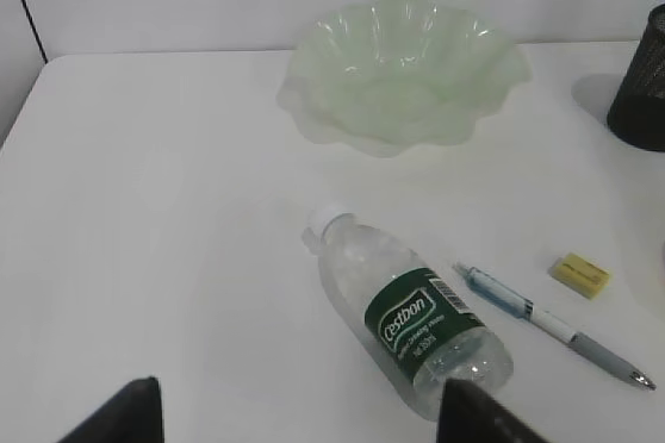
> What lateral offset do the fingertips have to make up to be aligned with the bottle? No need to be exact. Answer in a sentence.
The arm's lateral step to align the jaws with the bottle is 3 inches right.
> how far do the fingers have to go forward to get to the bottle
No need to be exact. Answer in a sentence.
The remaining forward travel before the fingers are even with the bottle is 8 inches.
